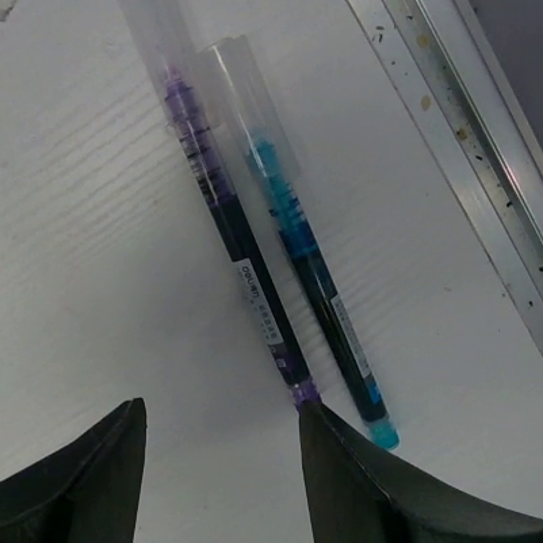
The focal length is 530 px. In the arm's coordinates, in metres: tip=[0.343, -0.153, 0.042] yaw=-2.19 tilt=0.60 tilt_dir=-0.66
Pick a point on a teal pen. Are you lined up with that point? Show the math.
Teal pen: at (237, 91)
Spot straight below the gripper: (219, 350)
Error right in the image ≈ 0.006 m
Error up in the image ≈ 0.081 m
Image right, in the arm's axes = (cos(yaw), sin(yaw)) = (cos(-2.19), sin(-2.19)) = (-0.580, -0.814)
Image up, in the arm's axes = (-sin(yaw), cos(yaw)) = (0.814, -0.580)
Move = error right × image right + error up × image up = 0.006 × (-0.580, -0.814) + 0.081 × (0.814, -0.580) = (0.062, -0.052) m
New position = tip + move = (0.343, -0.153) + (0.062, -0.052) = (0.405, -0.205) m
Length of the move = √(0.062² + (-0.052)²) = 0.081 m
Lined up (within 0.02 m)? 0.081 ≥ 0.02, so no
